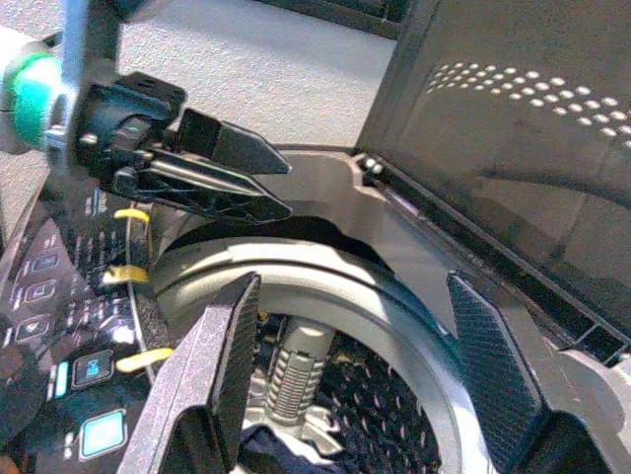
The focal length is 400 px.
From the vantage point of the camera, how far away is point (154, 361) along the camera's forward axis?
20.1 cm

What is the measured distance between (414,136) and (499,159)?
0.379 feet

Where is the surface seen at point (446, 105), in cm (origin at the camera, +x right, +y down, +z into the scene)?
(13.6, -13.2, 41.5)

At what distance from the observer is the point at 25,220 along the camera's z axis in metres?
0.298

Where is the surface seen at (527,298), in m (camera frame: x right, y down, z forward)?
(0.173, 0.055, 0.325)

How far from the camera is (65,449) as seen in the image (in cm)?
16.2

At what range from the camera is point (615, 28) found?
11.06 inches

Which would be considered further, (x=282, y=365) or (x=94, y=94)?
(x=282, y=365)

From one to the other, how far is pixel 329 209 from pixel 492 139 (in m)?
0.224

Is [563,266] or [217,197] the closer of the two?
[217,197]

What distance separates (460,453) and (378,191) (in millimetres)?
294

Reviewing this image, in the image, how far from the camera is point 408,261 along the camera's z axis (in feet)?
1.440

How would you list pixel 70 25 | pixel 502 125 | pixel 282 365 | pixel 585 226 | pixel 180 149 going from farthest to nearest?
pixel 282 365, pixel 502 125, pixel 585 226, pixel 180 149, pixel 70 25

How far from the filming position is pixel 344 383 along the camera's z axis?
637 mm

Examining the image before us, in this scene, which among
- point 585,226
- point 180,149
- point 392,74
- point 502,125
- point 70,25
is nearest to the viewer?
point 70,25

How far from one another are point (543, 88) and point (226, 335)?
1.142ft

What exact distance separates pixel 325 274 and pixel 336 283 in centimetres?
2.0

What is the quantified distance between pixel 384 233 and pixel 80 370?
34.2 cm

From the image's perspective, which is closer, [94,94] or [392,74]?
[94,94]

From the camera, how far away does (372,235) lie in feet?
1.585

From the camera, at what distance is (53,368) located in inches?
7.59

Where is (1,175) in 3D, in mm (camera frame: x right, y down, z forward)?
(-406, -73, 514)

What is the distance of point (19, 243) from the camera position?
274 millimetres
